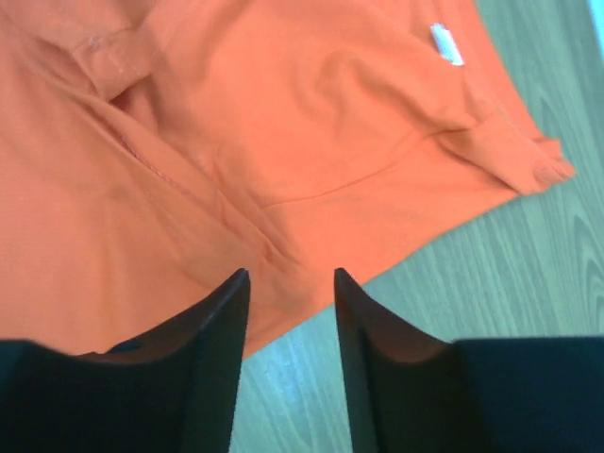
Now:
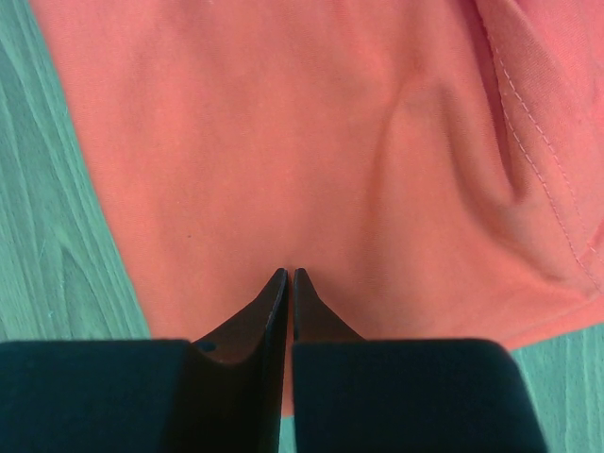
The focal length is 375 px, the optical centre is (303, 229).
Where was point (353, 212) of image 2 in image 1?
[91, 277]
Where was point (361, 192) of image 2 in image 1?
[95, 261]
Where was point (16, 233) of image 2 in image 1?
out of view
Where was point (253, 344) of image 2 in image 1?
on the gripper
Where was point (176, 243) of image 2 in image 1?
out of view
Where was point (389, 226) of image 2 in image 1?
[120, 283]
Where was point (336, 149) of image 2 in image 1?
[68, 232]
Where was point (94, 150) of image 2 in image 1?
out of view
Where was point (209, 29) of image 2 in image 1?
out of view
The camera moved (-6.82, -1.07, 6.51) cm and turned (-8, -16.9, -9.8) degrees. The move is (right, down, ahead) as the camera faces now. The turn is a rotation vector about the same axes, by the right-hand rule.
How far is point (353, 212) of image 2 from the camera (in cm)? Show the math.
Same point in image 1: (91, 277)
Lens distortion: small
With the camera's turn undone = (91, 277) rotated by (8, 16.9, 9.8) degrees = (219, 198)
Disparity in x = 219 − 353 = -134 px
Pixels from centre = 219 − 303 = -84 px
Depth = (focal length × move right − pixels from centre × move ahead) / disparity = (375 × (-6.82) − (-84) × 6.51) / (-134) = (-2557.5 − (-546.84)) / (-134) = -2010.66 / (-134) = 15.0 cm
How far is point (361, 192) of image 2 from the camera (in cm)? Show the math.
Same point in image 1: (95, 261)
Lens distortion: small
With the camera's turn undone = (95, 261) rotated by (8, 16.9, 9.8) degrees = (224, 184)
Disparity in x = 224 − 361 = -137 px
Pixels from centre = 224 − 303 = -79 px
Depth = (focal length × move right − pixels from centre × move ahead) / disparity = (375 × (-6.82) − (-79) × 6.51) / (-137) = (-2557.5 − (-514.29)) / (-137) = -2043.21 / (-137) = 14.9 cm
